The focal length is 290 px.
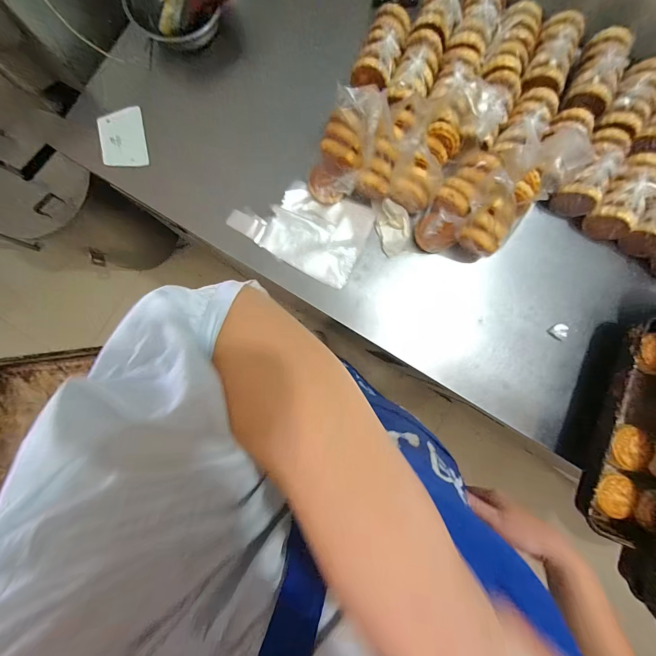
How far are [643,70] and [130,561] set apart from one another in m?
1.026

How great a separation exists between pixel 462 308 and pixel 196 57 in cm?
84.0

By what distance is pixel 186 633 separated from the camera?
5.12 inches

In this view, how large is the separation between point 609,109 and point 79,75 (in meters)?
1.116

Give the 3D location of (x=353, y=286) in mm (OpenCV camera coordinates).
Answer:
(54, -87, 612)

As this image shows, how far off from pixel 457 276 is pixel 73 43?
0.956 m

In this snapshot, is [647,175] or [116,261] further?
[116,261]

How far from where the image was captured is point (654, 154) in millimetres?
553

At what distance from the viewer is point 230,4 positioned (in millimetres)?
632

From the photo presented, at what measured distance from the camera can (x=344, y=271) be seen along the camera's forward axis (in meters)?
0.606

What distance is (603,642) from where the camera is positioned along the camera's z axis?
300 millimetres

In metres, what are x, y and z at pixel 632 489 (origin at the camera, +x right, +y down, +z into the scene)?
(0.534, 0.282, 0.510)

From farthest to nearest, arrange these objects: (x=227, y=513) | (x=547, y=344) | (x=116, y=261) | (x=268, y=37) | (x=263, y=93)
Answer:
(x=116, y=261), (x=263, y=93), (x=268, y=37), (x=547, y=344), (x=227, y=513)

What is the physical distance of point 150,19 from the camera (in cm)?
61.6

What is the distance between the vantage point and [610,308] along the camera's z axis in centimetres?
60.5

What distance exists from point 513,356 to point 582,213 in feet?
1.025

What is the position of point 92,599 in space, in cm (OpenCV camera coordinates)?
(-9.5, 10.9, 11.7)

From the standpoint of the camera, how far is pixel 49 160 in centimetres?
99.0

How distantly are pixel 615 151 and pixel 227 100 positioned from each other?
858mm

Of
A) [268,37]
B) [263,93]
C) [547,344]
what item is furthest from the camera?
[263,93]

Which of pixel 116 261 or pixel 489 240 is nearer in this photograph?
pixel 489 240

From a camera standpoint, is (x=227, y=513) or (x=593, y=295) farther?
(x=593, y=295)

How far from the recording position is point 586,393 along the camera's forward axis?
58.2 cm
